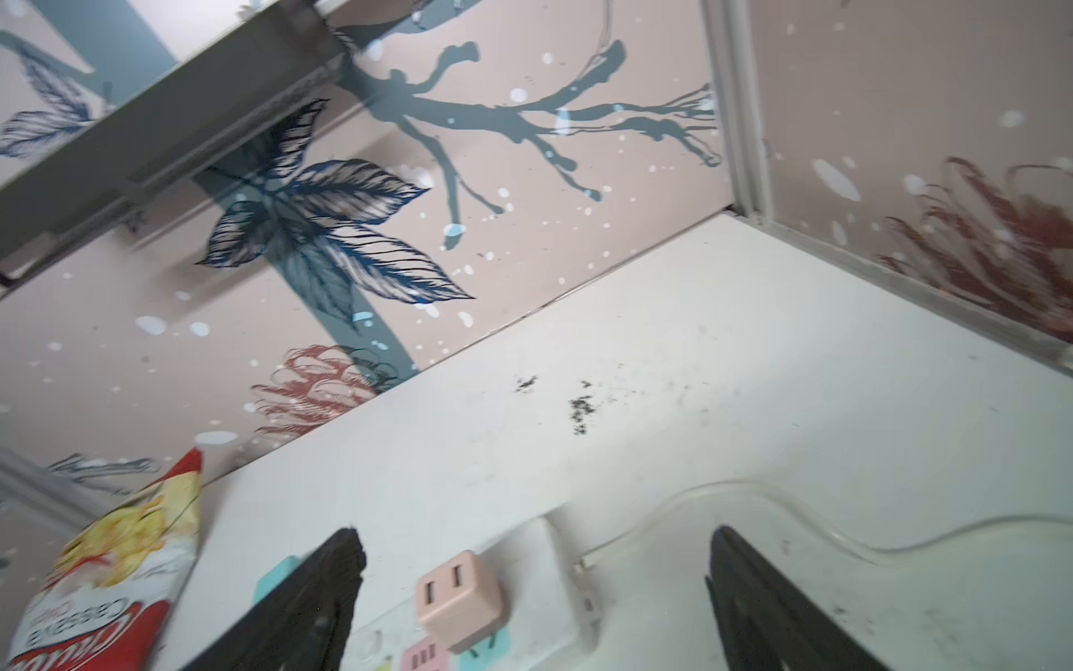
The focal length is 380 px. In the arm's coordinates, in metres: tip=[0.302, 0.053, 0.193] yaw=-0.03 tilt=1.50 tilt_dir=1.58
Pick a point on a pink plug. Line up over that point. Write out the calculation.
Pink plug: pixel (459, 599)
Going straight down, the gripper lands: below the image
Error right in the image ≈ -0.097 m
Error up in the image ≈ 0.052 m
Image right, in the arm's axes = (cos(yaw), sin(yaw)) = (cos(-0.03), sin(-0.03)) = (1.000, -0.030)
Image up, in the arm's axes = (-sin(yaw), cos(yaw)) = (0.030, 1.000)
Move = error right · image right + error up · image up = -0.097 · (1.000, -0.030) + 0.052 · (0.030, 1.000) = (-0.095, 0.055) m
Target = tip + move = (0.302, 0.053) + (-0.095, 0.055) = (0.207, 0.108) m
Length of the move = √((-0.095)² + 0.055²) = 0.110 m
Lined up already (within 0.02 m)? 0.110 ≥ 0.02, so no
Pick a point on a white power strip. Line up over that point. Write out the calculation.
White power strip: pixel (560, 572)
Going straight down, the gripper lands: below the image
Error right in the image ≈ -0.051 m
Error up in the image ≈ 0.074 m
Image right, in the arm's axes = (cos(yaw), sin(yaw)) = (cos(-0.03), sin(-0.03)) = (1.000, -0.030)
Image up, in the arm's axes = (-sin(yaw), cos(yaw)) = (0.030, 1.000)
Move = error right · image right + error up · image up = -0.051 · (1.000, -0.030) + 0.074 · (0.030, 1.000) = (-0.049, 0.076) m
Target = tip + move = (0.302, 0.053) + (-0.049, 0.076) = (0.253, 0.129) m
Length of the move = √((-0.049)² + 0.076²) = 0.090 m
Lined up already (within 0.02 m)? 0.090 ≥ 0.02, so no
